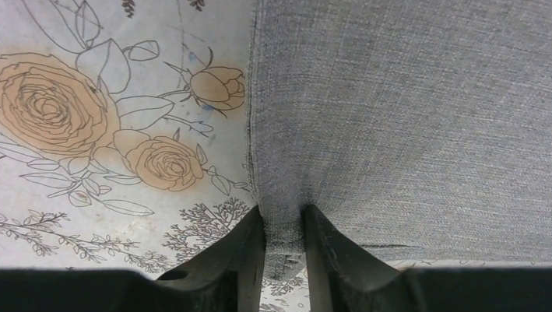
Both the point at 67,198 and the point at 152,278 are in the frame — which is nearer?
the point at 67,198

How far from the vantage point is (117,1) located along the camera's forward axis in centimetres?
9.4

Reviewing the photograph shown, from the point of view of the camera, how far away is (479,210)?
0.152 meters

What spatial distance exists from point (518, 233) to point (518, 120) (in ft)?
0.248

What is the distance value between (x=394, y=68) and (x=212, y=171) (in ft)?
0.250

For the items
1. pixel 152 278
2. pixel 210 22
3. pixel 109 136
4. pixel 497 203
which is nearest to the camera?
pixel 210 22

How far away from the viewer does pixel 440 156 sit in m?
0.131

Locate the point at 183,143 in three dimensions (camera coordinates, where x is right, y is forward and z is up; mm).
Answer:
(-34, 124, 4)

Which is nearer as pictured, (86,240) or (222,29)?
(222,29)

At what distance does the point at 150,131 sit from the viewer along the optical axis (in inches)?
4.76

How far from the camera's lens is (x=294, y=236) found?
0.149 m

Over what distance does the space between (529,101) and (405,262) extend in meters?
0.099

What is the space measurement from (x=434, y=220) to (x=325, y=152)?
0.231 feet

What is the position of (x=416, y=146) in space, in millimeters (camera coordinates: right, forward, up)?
(54, 128, 4)

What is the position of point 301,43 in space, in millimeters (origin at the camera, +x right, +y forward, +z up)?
(8, 103, 34)

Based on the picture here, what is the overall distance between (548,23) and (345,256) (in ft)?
0.310

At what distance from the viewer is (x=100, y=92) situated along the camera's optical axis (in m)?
0.111

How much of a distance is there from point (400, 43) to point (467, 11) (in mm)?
20

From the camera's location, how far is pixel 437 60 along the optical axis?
10.7 cm

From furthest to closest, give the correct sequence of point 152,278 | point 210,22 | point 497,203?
point 152,278, point 497,203, point 210,22

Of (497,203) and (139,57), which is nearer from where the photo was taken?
(139,57)

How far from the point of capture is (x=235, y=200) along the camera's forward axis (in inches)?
5.66

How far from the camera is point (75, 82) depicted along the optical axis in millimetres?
108
